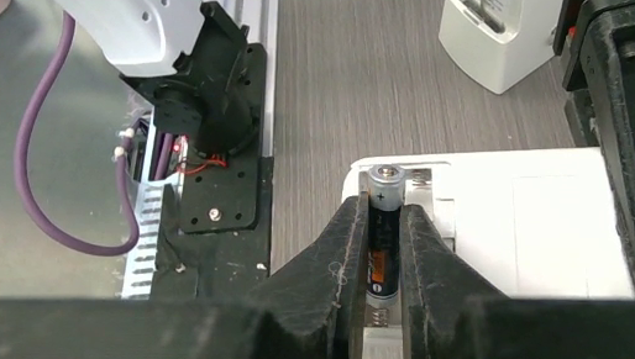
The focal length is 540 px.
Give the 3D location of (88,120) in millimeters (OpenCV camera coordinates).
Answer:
(-229, -61, 577)

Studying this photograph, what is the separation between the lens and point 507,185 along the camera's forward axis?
14.2 centimetres

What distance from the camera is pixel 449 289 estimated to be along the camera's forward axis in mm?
84

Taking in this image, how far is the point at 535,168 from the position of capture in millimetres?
139

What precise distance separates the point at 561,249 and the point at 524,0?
32.1cm

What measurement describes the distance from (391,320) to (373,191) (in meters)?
0.035

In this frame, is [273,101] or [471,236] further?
[273,101]

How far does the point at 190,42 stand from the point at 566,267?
0.313 meters

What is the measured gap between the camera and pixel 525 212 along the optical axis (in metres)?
0.139

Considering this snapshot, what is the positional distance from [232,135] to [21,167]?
16.4 cm

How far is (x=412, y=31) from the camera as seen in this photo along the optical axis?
531mm

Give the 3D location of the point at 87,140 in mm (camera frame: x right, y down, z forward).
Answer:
(-225, -40, 566)

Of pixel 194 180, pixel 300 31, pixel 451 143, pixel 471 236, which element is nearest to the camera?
pixel 471 236

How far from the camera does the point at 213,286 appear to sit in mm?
469

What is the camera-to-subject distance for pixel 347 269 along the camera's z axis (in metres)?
0.095

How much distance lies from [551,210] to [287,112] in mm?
407

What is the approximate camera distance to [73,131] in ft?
1.887

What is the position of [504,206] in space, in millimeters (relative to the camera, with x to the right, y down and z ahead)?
(51, 8, 141)

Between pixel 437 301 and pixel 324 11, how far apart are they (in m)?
0.529

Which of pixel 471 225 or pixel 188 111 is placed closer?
pixel 471 225

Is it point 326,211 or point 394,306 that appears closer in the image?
point 394,306

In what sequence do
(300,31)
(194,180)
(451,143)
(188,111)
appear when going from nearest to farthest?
1. (188,111)
2. (451,143)
3. (194,180)
4. (300,31)

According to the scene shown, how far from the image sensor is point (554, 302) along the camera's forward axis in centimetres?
3.3
